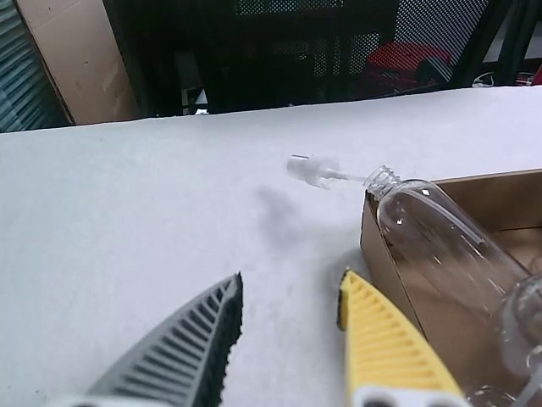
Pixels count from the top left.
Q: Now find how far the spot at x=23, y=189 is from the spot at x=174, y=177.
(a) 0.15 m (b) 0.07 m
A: a
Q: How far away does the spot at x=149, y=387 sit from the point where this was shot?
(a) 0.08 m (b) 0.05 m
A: a
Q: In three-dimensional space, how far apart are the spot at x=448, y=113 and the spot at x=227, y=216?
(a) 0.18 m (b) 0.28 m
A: b
